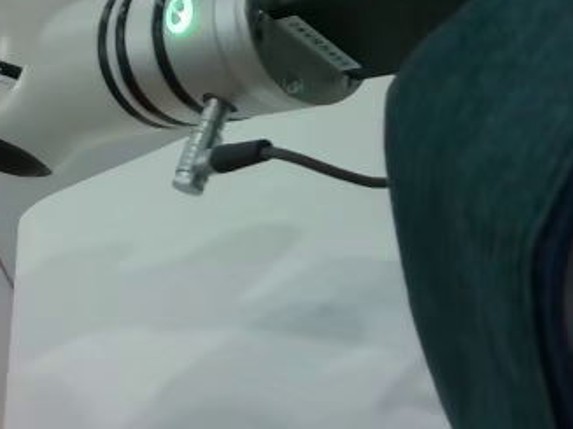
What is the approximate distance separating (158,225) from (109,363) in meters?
0.126

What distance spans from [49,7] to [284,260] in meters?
0.166

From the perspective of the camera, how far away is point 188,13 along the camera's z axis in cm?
31.2

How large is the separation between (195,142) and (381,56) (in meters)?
0.061

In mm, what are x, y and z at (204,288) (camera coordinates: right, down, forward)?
(-39, 34, 495)

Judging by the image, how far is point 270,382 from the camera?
416 millimetres

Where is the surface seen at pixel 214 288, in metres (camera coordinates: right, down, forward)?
(-0.033, 0.034, 0.492)

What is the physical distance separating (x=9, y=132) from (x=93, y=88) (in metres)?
0.056

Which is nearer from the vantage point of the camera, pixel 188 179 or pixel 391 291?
pixel 188 179

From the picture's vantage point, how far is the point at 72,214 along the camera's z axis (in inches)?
25.23

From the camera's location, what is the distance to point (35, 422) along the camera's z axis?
44.9cm

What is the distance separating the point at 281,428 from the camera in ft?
1.281

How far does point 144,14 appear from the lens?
0.330 m

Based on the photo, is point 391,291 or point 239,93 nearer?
point 239,93

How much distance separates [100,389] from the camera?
17.78 inches

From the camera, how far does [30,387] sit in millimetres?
476

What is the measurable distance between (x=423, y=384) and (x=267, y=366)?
7.0cm

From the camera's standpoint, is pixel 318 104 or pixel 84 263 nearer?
pixel 318 104

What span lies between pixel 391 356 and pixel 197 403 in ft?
0.260

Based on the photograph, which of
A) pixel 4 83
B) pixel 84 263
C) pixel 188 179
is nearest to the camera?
pixel 188 179

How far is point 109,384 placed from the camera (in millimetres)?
453

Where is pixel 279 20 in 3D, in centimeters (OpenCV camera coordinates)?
(-0.2, -5.4, 29.1)

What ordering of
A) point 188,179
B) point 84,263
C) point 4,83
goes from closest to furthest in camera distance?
point 188,179 → point 4,83 → point 84,263
